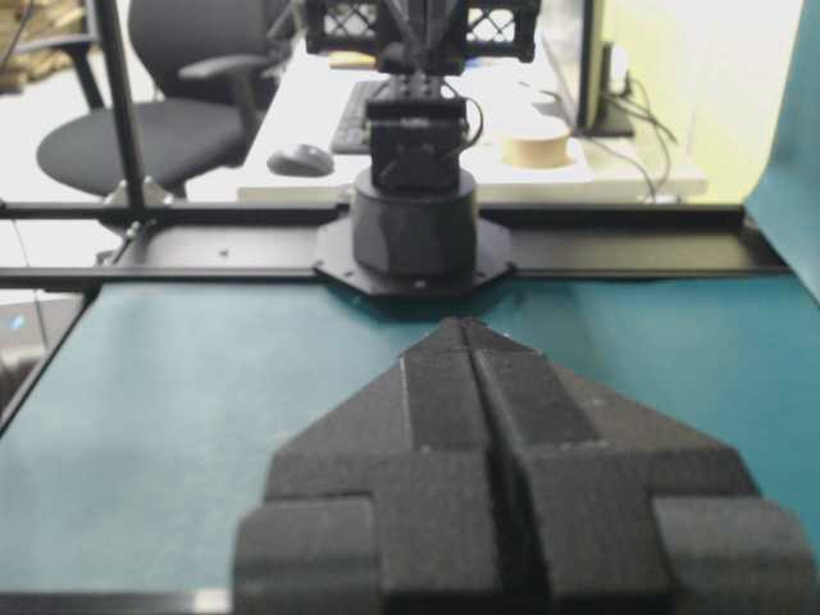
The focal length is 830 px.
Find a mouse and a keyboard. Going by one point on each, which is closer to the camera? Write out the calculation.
Mouse: at (304, 159), depth ≈ 98.5 cm
Keyboard: at (349, 118), depth ≈ 115.6 cm
Comparison: 98.5 < 115.6
Answer: mouse
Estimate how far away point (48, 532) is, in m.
0.444
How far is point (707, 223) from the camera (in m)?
0.777
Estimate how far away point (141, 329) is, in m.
0.621
